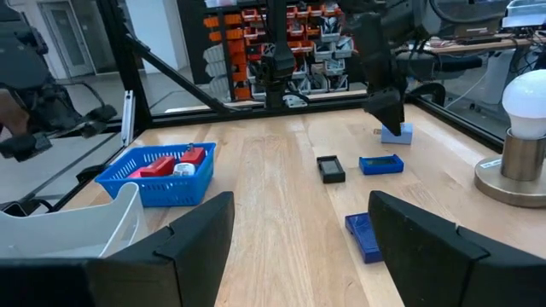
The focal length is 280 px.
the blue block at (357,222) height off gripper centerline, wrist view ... Down: 5.0 inches.
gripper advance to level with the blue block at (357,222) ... 6.7 inches.
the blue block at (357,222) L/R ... Right.
